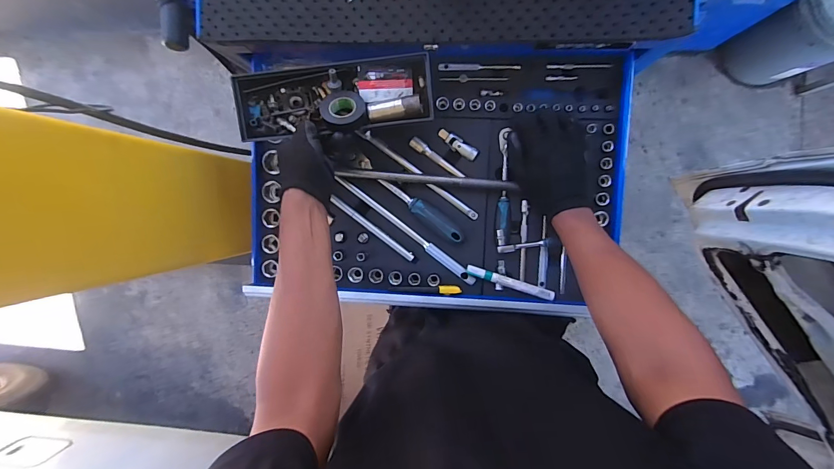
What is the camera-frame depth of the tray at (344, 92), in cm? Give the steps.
Opposite edges: (235, 110), (432, 85)
True size across the line of sight ≈ 29.0 cm
Size in the image = √((432 − 235)² + (110 − 85)²) = 199 px
Focal length ≈ 370 px
Distance from the camera = focal length × true size ÷ size in the image = 370 × 29.0 ÷ 199 = 53.9 cm
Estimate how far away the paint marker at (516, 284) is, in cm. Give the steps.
Opposite edges: (466, 269), (555, 297)
True size across the line of sight ≈ 14.8 cm
Size in the image = √((555 − 466)² + (297 − 269)²) = 93 px
Distance from the camera = focal length × true size ÷ size in the image = 370 × 14.8 ÷ 93 = 58.9 cm
